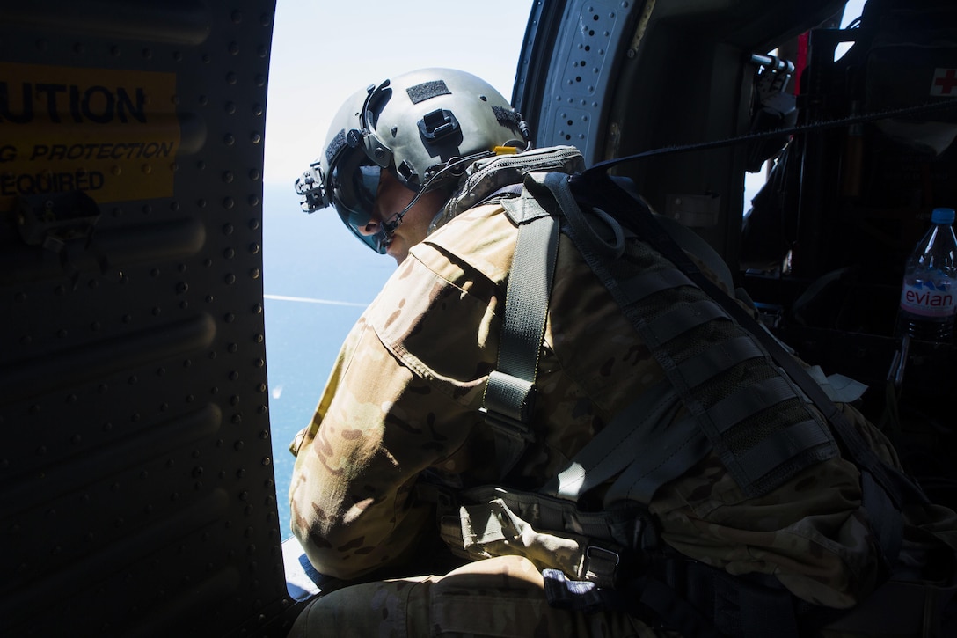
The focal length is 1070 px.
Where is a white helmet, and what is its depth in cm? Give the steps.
Pixel: (406, 142)
Edges: (300, 195), (500, 96)
Apparent size = √((500 - 300)² + (195 - 96)²) = 223 px
Physical size ≈ 27.9 cm
Depth = focal length · physical size / apparent size = 1070 · 27.9 / 223 = 133.9 cm
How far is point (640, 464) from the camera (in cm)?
98.4
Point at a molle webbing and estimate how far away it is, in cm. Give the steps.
Pixel: (704, 374)
Edges: (557, 175), (781, 483)
Apparent size = √((781 - 557)² + (483 - 175)²) = 381 px
Physical size ≈ 35.0 cm
Depth = focal length · physical size / apparent size = 1070 · 35.0 / 381 = 98.3 cm
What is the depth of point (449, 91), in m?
1.318
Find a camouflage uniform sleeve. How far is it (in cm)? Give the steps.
Pixel: (398, 408)
Edges: (324, 572), (487, 207)
Apparent size = √((487 - 324)² + (572 - 207)²) = 400 px
Physical size ≈ 39.8 cm
Depth = focal length · physical size / apparent size = 1070 · 39.8 / 400 = 106.5 cm
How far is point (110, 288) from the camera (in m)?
0.879
